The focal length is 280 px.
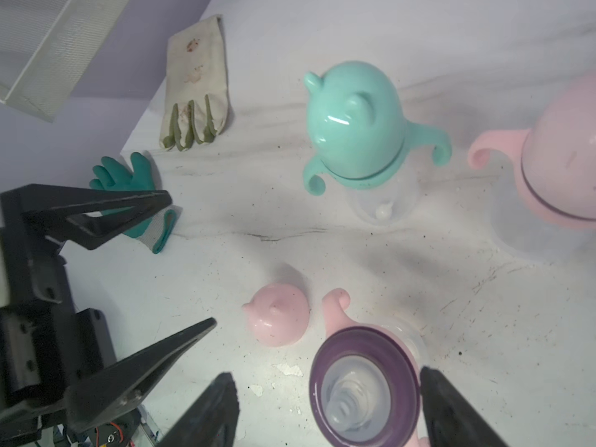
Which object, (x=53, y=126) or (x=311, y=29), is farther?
(x=53, y=126)

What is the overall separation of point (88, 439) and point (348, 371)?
47.1cm

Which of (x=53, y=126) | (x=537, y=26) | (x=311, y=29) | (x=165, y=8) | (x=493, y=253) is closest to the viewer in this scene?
(x=493, y=253)

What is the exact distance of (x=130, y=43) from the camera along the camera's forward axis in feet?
1.82

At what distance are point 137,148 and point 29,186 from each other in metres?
0.40

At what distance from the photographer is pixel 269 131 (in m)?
0.43

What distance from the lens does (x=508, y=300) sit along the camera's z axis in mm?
249

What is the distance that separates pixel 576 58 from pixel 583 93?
0.824ft

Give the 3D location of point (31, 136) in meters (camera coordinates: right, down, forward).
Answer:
(-0.437, -0.134, 0.513)

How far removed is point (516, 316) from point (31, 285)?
364 millimetres

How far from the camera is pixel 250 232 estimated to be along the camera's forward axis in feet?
1.31

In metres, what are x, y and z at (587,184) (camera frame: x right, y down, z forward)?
(0.136, -0.017, 0.119)

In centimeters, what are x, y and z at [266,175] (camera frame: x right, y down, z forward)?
(-4.3, -6.4, 41.3)

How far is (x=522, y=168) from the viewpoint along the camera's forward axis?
163 millimetres

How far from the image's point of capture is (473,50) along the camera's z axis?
0.32 m

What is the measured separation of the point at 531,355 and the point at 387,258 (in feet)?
0.50

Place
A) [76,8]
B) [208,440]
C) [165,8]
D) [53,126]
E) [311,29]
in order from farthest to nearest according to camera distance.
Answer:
1. [165,8]
2. [53,126]
3. [311,29]
4. [76,8]
5. [208,440]

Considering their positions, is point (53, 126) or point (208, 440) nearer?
point (208, 440)

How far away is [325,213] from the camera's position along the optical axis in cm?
35.6

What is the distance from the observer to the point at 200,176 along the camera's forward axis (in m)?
0.47

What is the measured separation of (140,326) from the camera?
44.3cm

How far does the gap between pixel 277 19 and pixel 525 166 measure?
0.47 meters

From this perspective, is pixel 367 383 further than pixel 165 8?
No
